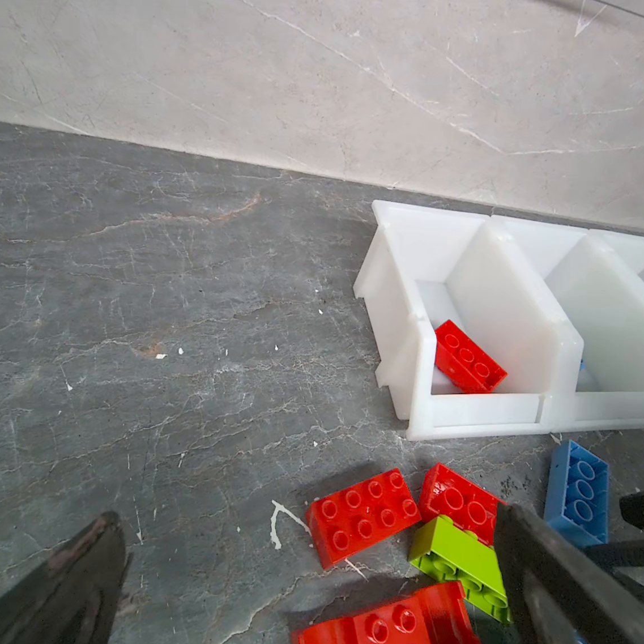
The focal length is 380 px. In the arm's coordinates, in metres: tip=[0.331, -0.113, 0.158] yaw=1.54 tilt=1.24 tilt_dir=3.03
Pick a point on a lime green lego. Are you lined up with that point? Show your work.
Lime green lego: pixel (449, 553)
Spot straight below the gripper: (251, 633)
Offset right in the image ≈ 0.102 m
Offset up in the image ≈ 0.030 m
Image right, in the arm's axes = (cos(yaw), sin(yaw)) = (cos(1.54), sin(1.54)) = (0.031, 1.000)
Image up, in the arm's axes = (-sin(yaw), cos(yaw)) = (-1.000, 0.031)
Move = offset right * image right + offset up * image up = 0.102 * (0.031, 1.000) + 0.030 * (-1.000, 0.031) = (-0.027, 0.103) m
Target = tip + move = (0.331, -0.113) + (-0.027, 0.103) = (0.304, -0.010) m
Length of the move = sqrt((-0.027)^2 + 0.103^2) = 0.106 m
Lined up (within 0.02 m)? 0.106 >= 0.02, so no
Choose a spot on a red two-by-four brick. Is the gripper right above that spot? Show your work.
Red two-by-four brick: pixel (366, 513)
Spot straight below the gripper: (251, 633)
Offset right in the image ≈ 0.060 m
Offset up in the image ≈ 0.052 m
Image right, in the arm's axes = (cos(yaw), sin(yaw)) = (cos(1.54), sin(1.54)) = (0.031, 1.000)
Image up, in the arm's axes = (-sin(yaw), cos(yaw)) = (-1.000, 0.031)
Move = offset right * image right + offset up * image up = 0.060 * (0.031, 1.000) + 0.052 * (-1.000, 0.031) = (-0.050, 0.062) m
Target = tip + move = (0.331, -0.113) + (-0.050, 0.062) = (0.281, -0.051) m
Length of the move = sqrt((-0.050)^2 + 0.062^2) = 0.080 m
Lined up (within 0.02 m)? 0.080 >= 0.02, so no
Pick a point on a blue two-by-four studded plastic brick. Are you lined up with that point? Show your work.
Blue two-by-four studded plastic brick: pixel (578, 491)
Spot straight below the gripper: (251, 633)
Offset right in the image ≈ 0.219 m
Offset up in the image ≈ 0.075 m
Image right, in the arm's axes = (cos(yaw), sin(yaw)) = (cos(1.54), sin(1.54)) = (0.031, 1.000)
Image up, in the arm's axes = (-sin(yaw), cos(yaw)) = (-1.000, 0.031)
Move = offset right * image right + offset up * image up = 0.219 * (0.031, 1.000) + 0.075 * (-1.000, 0.031) = (-0.068, 0.221) m
Target = tip + move = (0.331, -0.113) + (-0.068, 0.221) = (0.263, 0.108) m
Length of the move = sqrt((-0.068)^2 + 0.221^2) = 0.231 m
Lined up (within 0.02 m)? 0.231 >= 0.02, so no
